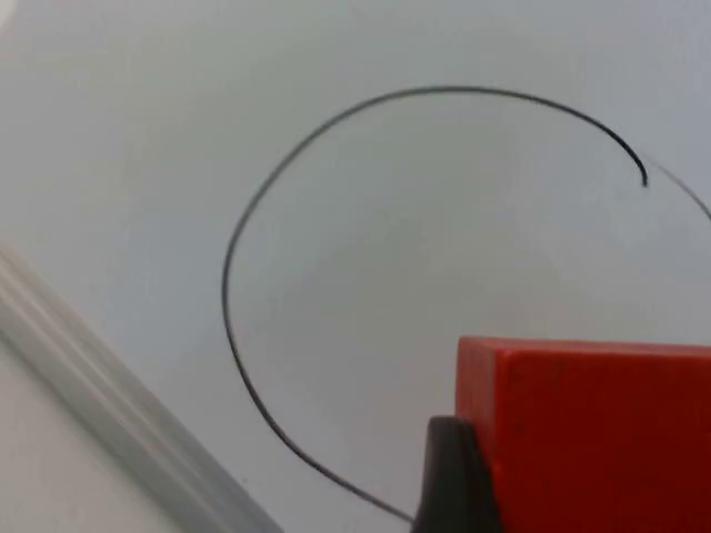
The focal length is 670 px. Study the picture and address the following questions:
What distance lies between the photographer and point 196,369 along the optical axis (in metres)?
0.186

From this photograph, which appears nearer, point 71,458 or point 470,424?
point 470,424

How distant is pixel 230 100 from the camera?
7.67 inches

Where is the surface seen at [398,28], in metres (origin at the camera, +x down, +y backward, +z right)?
(-0.075, -0.198, 0.013)

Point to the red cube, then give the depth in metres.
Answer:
(600, 434), 0.099 metres

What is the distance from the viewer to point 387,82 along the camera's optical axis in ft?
0.643

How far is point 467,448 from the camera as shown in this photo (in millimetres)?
103

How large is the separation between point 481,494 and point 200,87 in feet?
0.487

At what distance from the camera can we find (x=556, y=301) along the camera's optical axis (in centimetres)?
18.9

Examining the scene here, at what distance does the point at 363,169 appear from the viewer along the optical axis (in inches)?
7.59

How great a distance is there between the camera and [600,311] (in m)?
0.189

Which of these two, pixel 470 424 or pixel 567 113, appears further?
pixel 567 113

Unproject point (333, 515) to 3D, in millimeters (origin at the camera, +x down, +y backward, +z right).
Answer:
(62, -183, -6)

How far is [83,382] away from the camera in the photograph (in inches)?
7.32

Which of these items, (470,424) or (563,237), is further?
(563,237)

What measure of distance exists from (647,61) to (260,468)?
15.9 cm

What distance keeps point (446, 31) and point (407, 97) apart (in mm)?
23
